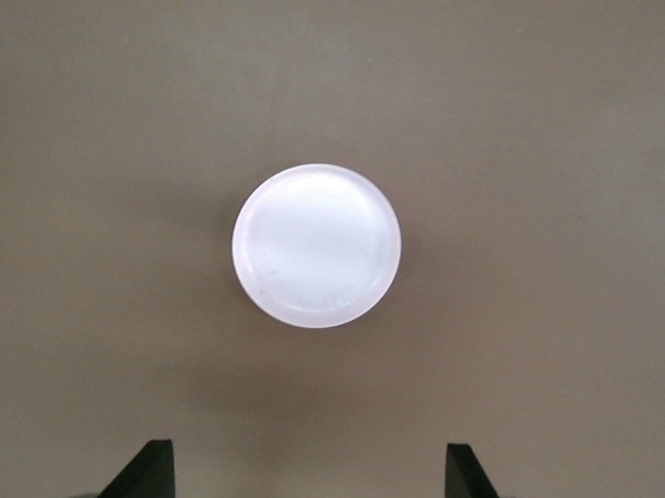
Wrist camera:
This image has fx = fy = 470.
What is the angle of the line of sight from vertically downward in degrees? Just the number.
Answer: 13
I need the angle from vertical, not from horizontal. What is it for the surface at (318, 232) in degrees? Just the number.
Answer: 90
